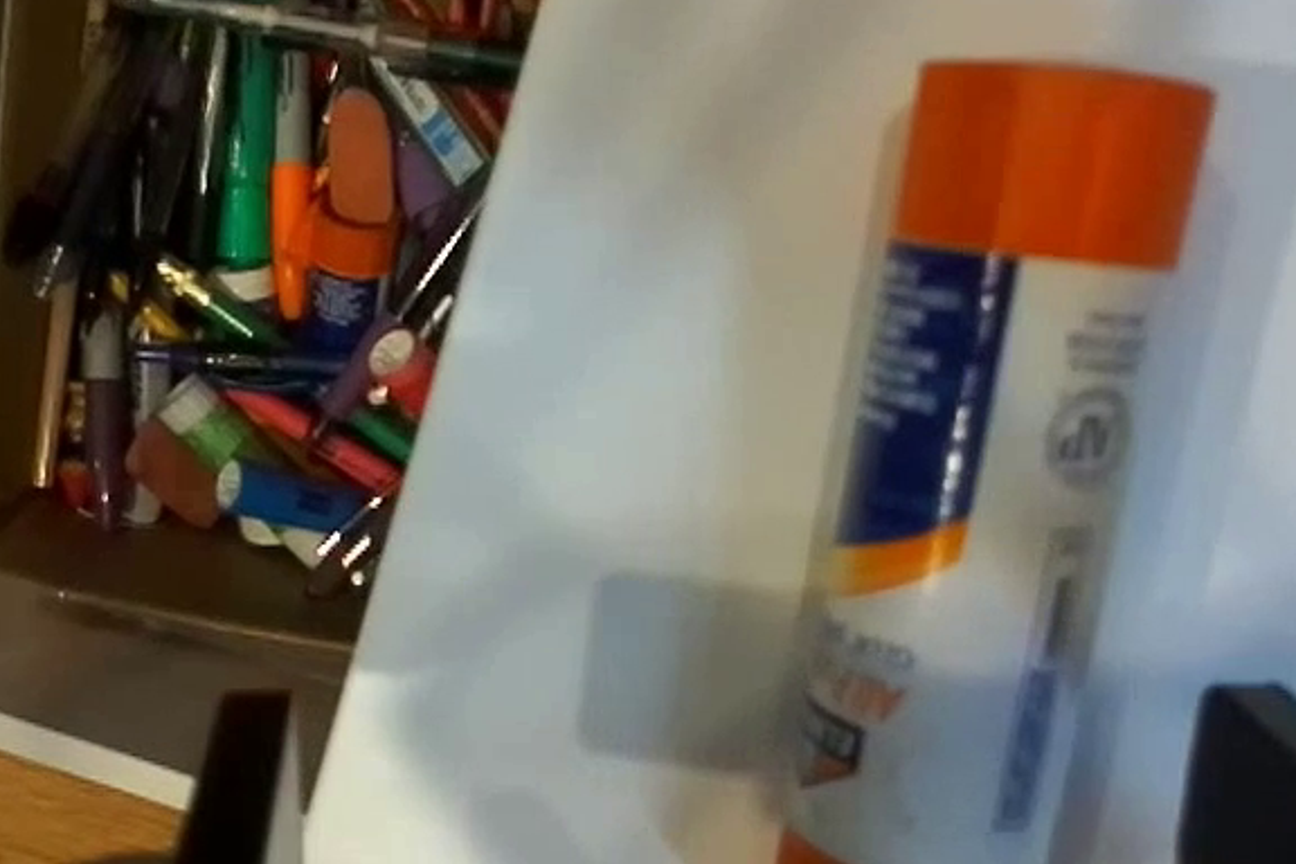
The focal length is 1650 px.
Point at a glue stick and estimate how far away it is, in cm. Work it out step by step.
Position in the image: (1047, 149)
Edge pixels: (832, 549), (1094, 605)
Apparent size = √((1094 − 832)² + (605 − 549)²) = 268 px
True size ≈ 2.7 cm
Distance from the camera = focal length × true size ÷ apparent size = 1650 × 2.7 ÷ 268 = 16.6 cm
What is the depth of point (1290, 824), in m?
0.141
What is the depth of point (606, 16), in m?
0.190
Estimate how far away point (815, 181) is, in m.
0.189
